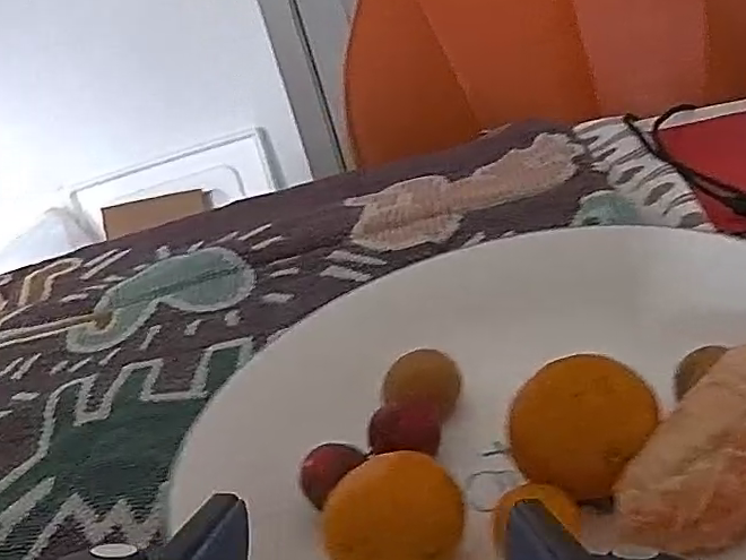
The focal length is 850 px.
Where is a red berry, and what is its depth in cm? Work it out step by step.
Position in the image: (405, 424)
Edges: (369, 425), (440, 430)
Span in pixels = sqrt((440 - 369)**2 + (430 - 425)**2) = 71 px
Physical span ~ 2.3 cm
Distance from the camera = focal length * physical span / span in pixels = 850 * 2.3 / 71 = 27.5 cm
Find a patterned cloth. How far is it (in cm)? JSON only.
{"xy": [48, 394], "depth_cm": 39.8}
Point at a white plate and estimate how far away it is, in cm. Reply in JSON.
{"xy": [643, 296], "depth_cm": 28.6}
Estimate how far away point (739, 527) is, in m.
0.191
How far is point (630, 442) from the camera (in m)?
0.214
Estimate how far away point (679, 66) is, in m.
0.767
